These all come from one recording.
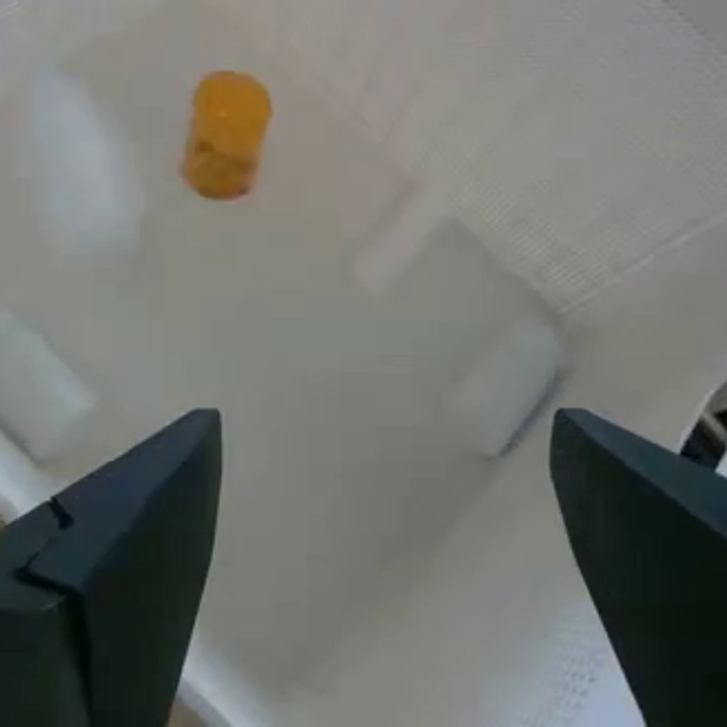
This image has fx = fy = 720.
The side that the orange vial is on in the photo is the left.
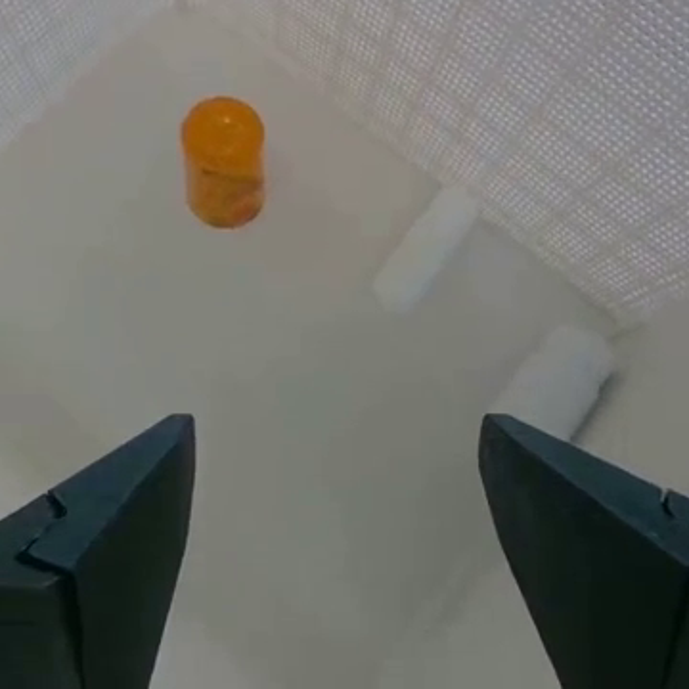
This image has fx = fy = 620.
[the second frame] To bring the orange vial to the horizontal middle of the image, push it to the right.
